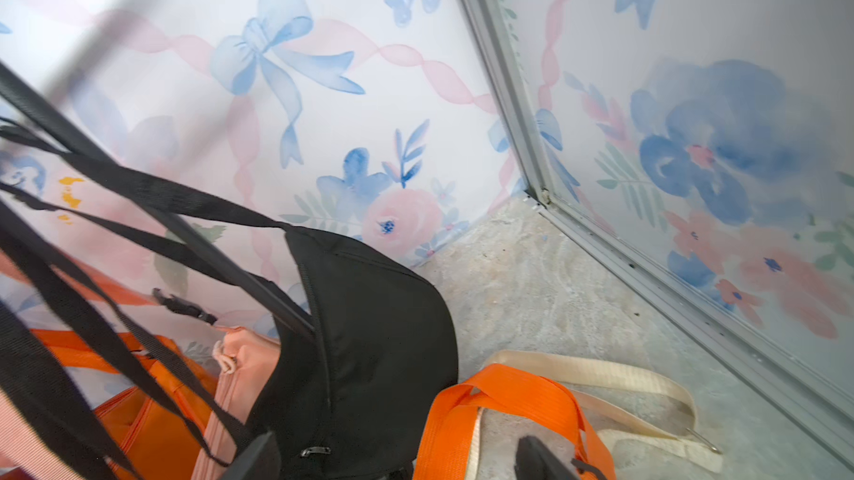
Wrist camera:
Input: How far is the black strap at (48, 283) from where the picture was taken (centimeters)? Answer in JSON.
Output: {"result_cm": 22.4}
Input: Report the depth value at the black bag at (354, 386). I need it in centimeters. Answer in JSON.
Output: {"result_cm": 38.1}
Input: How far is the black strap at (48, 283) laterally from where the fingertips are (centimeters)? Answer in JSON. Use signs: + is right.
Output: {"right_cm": -25.2}
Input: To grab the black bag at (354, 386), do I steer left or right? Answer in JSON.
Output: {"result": "left"}
